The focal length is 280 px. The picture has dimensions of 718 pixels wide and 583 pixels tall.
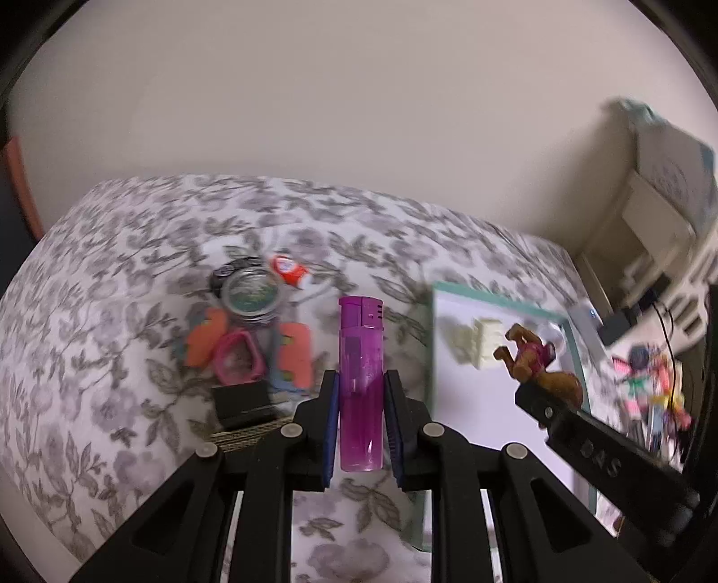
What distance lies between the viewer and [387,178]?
19.04 inches

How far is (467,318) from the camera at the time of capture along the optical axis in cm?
33.3

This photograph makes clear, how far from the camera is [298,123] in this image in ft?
1.365

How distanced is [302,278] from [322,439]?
0.278 meters

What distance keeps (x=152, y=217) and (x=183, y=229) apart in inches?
4.00

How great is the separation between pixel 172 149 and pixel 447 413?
71.7cm

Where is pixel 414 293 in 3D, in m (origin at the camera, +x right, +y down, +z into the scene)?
(0.073, -0.019, 0.348)

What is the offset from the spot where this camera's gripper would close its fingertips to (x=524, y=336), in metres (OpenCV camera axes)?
(0.117, -0.016, 0.036)

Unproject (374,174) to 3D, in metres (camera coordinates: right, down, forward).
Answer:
(0.032, -0.255, 0.480)

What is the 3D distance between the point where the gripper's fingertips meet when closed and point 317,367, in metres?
0.147

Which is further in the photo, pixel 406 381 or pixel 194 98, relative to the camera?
pixel 194 98

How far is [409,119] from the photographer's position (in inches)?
15.51

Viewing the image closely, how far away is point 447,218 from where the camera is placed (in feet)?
1.560

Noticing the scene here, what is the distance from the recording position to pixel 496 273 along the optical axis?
40.2 cm

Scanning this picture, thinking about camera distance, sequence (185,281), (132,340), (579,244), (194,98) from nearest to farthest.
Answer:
1. (132,340)
2. (185,281)
3. (194,98)
4. (579,244)

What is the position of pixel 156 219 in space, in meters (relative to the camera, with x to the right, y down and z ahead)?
(-0.359, -0.160, 0.377)

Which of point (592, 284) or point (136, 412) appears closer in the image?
point (136, 412)

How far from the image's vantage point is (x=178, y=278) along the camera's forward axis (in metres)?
0.309

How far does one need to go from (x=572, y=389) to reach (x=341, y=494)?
0.196 meters

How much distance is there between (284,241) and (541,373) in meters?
0.347

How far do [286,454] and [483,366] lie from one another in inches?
9.85

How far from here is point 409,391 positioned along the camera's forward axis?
268mm

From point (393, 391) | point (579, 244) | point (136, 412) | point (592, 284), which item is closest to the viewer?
point (393, 391)

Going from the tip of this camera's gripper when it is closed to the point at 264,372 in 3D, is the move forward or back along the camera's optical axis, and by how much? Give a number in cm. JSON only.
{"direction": "forward", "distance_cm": 11.7}

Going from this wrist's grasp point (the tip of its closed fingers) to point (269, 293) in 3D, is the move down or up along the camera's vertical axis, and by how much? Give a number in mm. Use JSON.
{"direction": "up", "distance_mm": 51}

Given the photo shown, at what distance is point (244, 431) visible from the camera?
0.636 feet

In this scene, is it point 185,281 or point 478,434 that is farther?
point 185,281
